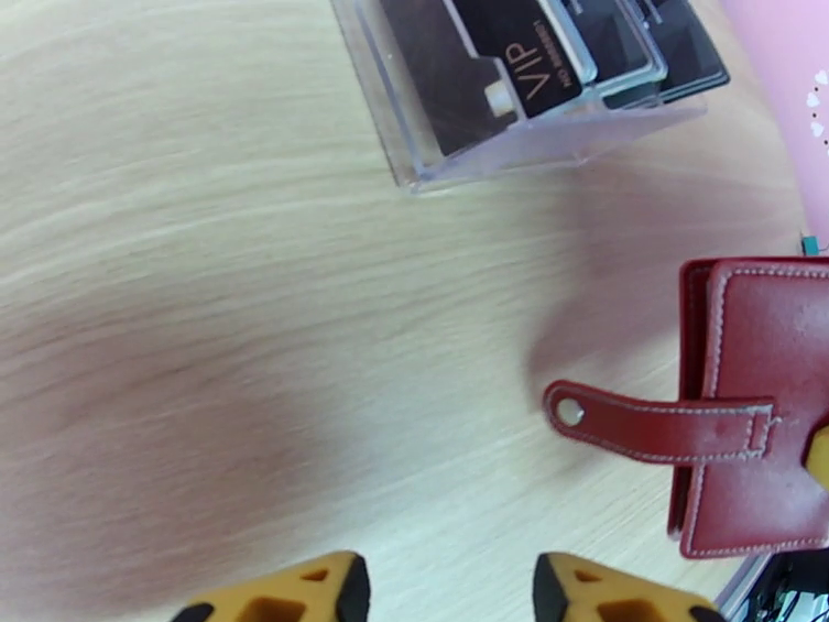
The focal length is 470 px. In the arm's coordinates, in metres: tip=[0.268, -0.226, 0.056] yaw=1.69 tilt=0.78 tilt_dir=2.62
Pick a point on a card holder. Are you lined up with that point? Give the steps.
Card holder: pixel (771, 408)
Spot straight below the gripper: (366, 518)
Gap right in the picture ~ 0.091 m
Gap up in the picture ~ 0.031 m
Picture right, in the arm's axes = (cos(yaw), sin(yaw)) = (cos(1.69), sin(1.69)) = (-0.119, 0.993)
Picture up, in the arm's axes = (-sin(yaw), cos(yaw)) = (-0.993, -0.119)
Move = gap right * picture right + gap up * picture up = 0.091 * (-0.119, 0.993) + 0.031 * (-0.993, -0.119) = (-0.042, 0.087) m
New position = tip + move = (0.268, -0.226) + (-0.042, 0.087) = (0.226, -0.139) m
Length of the move = sqrt((-0.042)**2 + 0.087**2) = 0.097 m
Lined up (within 0.02 m)? 0.097 >= 0.02, so no
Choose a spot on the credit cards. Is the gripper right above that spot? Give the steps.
Credit cards: pixel (517, 67)
Spot straight below the gripper: (366, 518)
Gap right in the picture ~ 0.024 m
Gap up in the picture ~ 0.134 m
Picture right, in the arm's axes = (cos(yaw), sin(yaw)) = (cos(1.69), sin(1.69)) = (-0.119, 0.993)
Picture up, in the arm's axes = (-sin(yaw), cos(yaw)) = (-0.993, -0.119)
Move = gap right * picture right + gap up * picture up = 0.024 * (-0.119, 0.993) + 0.134 * (-0.993, -0.119) = (-0.136, 0.008) m
New position = tip + move = (0.268, -0.226) + (-0.136, 0.008) = (0.132, -0.218) m
Length of the move = sqrt((-0.136)**2 + 0.008**2) = 0.136 m
Lined up (within 0.02 m)? 0.136 >= 0.02, so no
